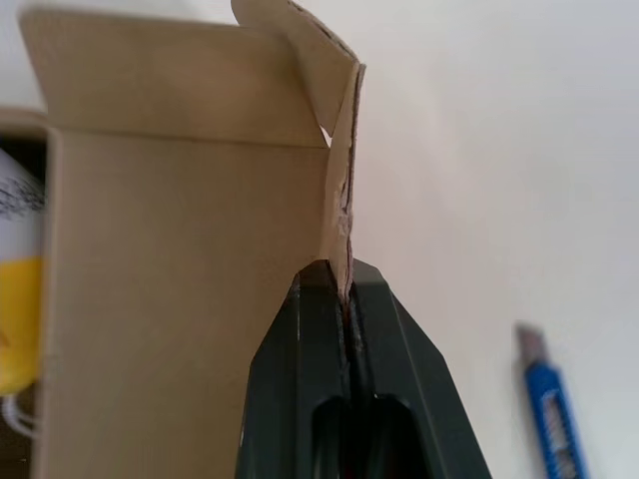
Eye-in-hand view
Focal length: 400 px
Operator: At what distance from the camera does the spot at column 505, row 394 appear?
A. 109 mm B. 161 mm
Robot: B
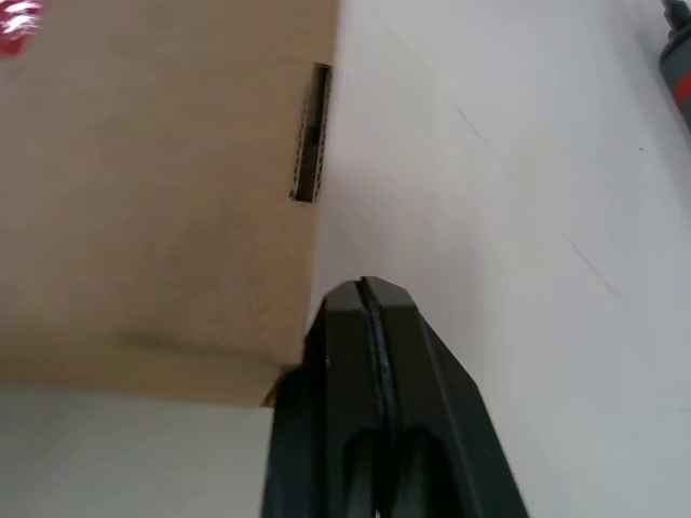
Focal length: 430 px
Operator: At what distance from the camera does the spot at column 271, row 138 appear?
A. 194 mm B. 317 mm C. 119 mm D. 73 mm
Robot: D
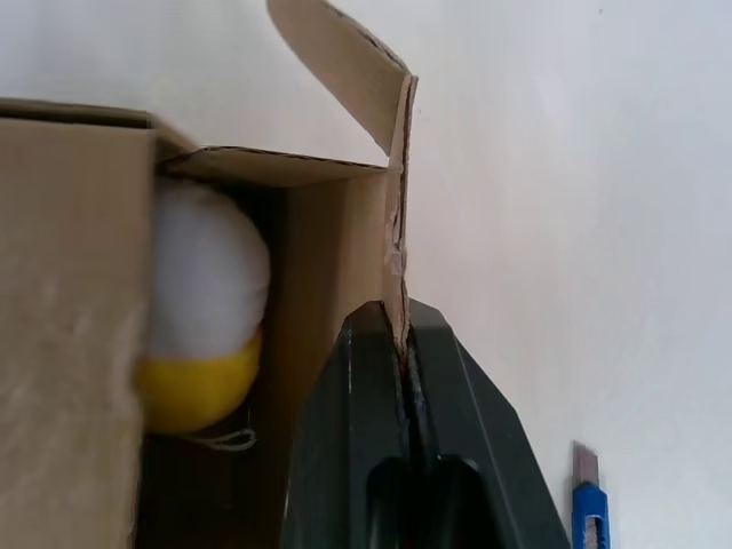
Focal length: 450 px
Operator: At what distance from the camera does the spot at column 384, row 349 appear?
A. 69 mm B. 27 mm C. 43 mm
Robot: A
